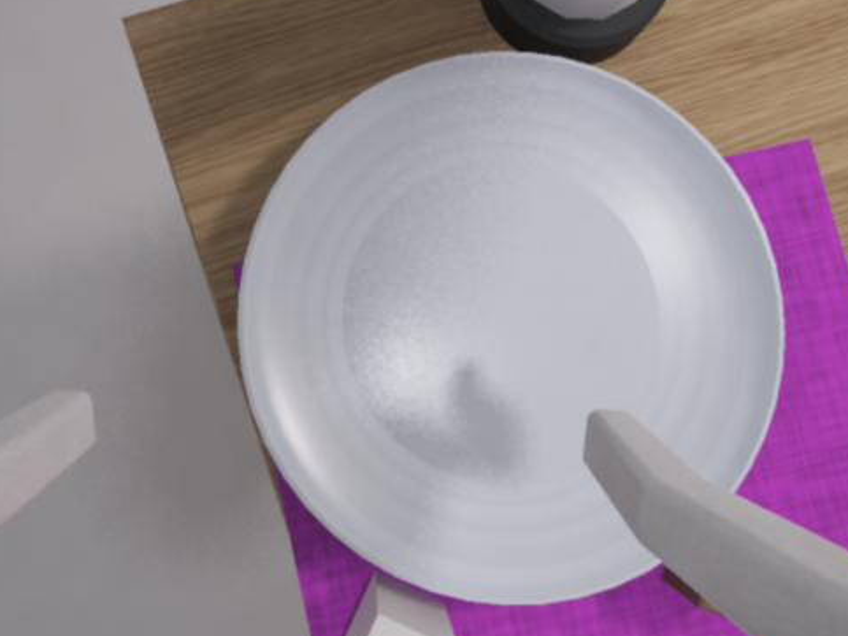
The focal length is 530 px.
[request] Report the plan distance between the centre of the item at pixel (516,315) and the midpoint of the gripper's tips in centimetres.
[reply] 7.7 cm.
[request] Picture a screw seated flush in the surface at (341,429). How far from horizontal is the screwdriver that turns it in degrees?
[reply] 68°.
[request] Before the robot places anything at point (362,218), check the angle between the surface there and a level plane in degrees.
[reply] 20°.
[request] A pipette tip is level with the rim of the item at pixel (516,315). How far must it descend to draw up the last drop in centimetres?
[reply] 2.2 cm.
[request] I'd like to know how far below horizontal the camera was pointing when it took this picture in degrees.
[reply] 83°.
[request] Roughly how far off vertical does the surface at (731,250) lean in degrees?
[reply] 59°.
